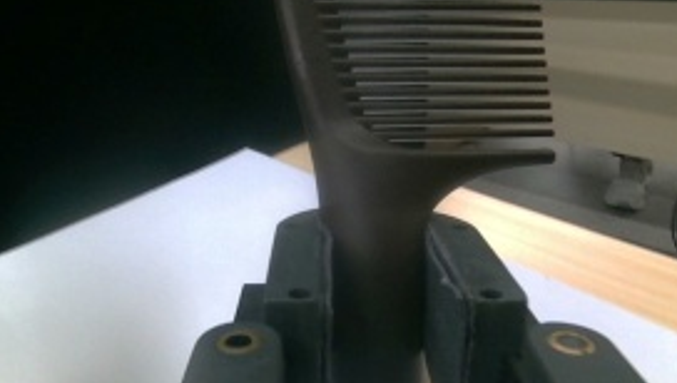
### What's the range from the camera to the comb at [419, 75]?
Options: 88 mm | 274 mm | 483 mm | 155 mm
88 mm

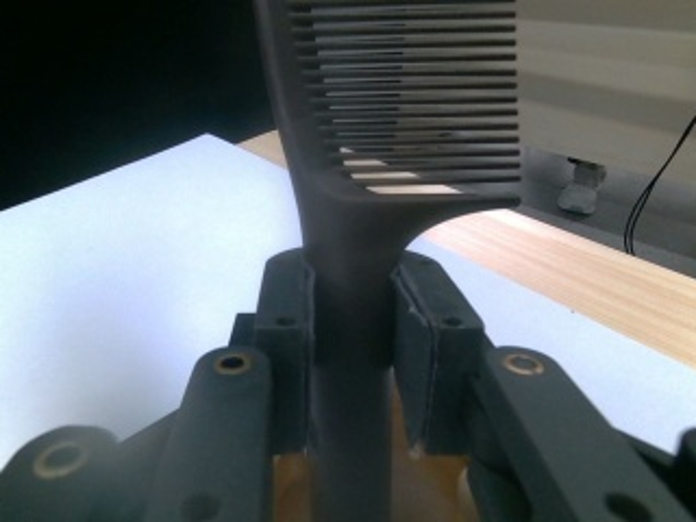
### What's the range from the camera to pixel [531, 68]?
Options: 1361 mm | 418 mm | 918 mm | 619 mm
1361 mm

